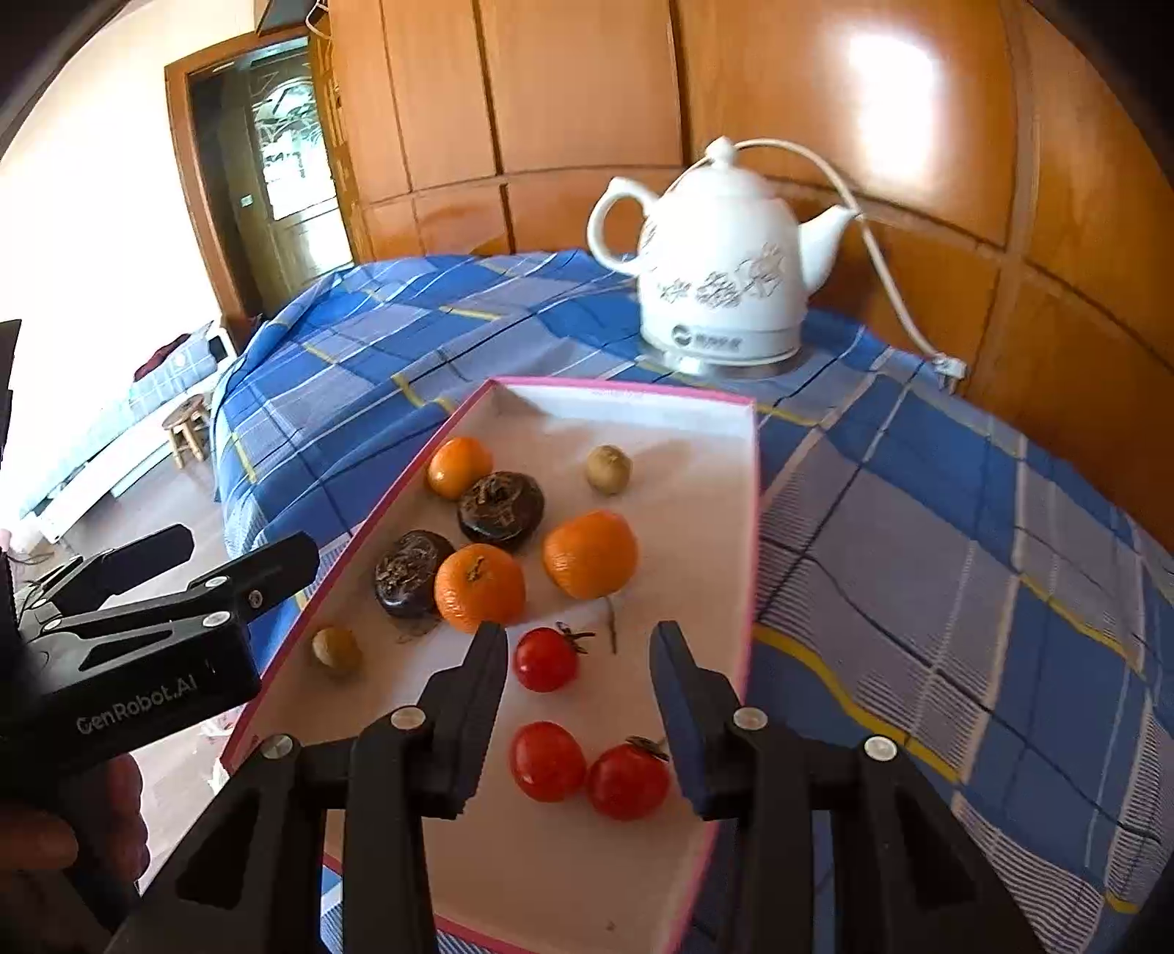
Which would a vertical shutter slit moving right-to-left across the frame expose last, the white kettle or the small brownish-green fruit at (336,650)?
The small brownish-green fruit.
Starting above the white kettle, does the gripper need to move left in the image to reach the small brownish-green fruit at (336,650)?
Yes.
